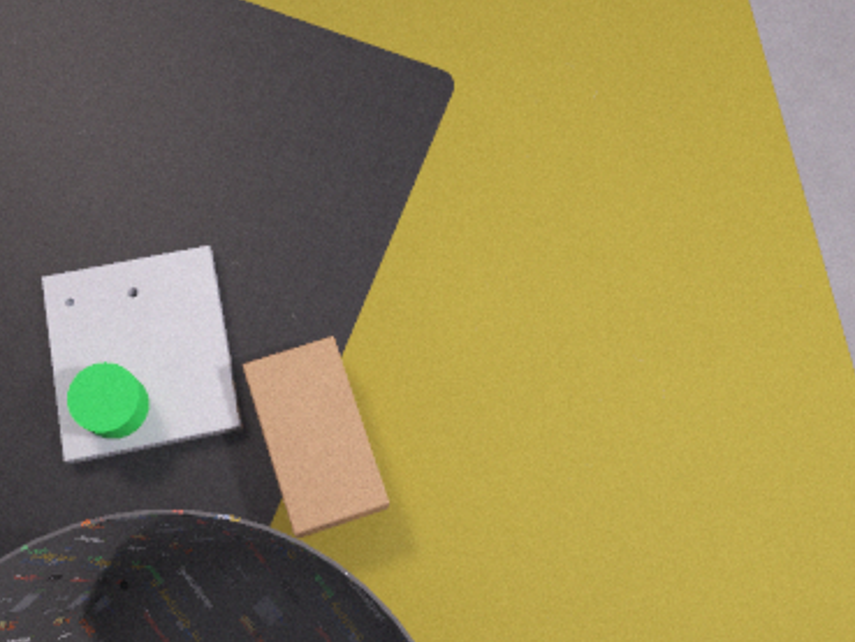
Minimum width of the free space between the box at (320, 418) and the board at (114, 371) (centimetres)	0.8
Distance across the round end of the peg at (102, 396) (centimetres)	3.5
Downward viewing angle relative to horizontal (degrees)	71
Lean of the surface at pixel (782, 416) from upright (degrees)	90
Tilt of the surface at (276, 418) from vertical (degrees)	90
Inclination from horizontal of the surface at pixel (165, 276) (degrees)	0
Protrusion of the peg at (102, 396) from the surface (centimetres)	2.1
